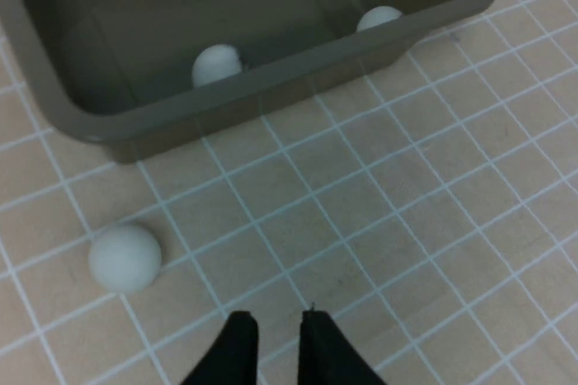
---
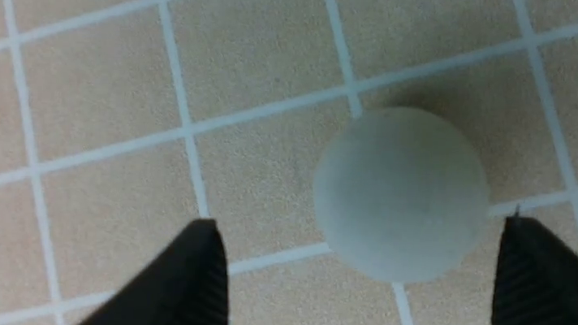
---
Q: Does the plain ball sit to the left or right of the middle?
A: Right
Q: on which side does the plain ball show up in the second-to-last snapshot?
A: Left
